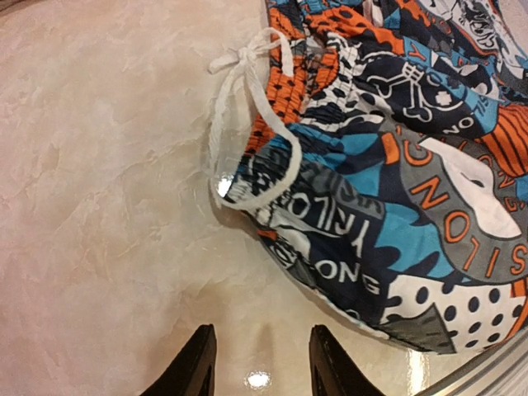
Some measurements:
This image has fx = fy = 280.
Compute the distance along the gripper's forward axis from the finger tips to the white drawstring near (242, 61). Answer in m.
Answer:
0.160
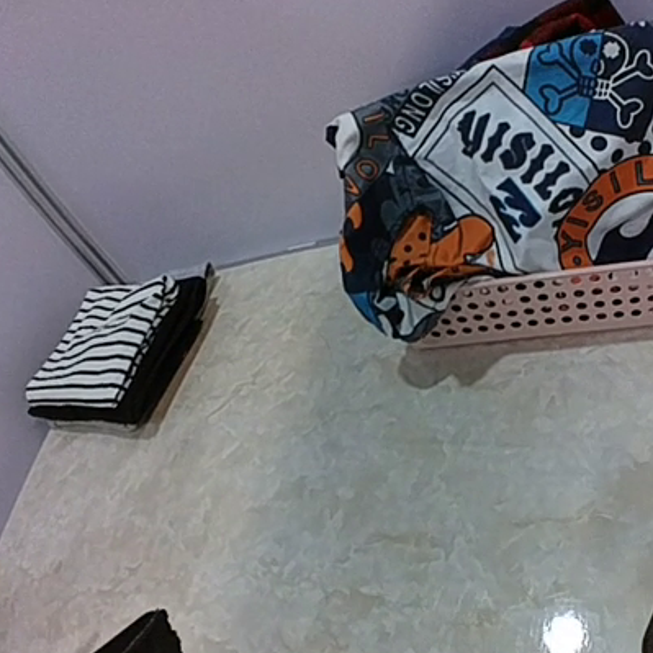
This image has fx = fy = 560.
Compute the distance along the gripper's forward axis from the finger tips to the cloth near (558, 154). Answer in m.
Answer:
0.340
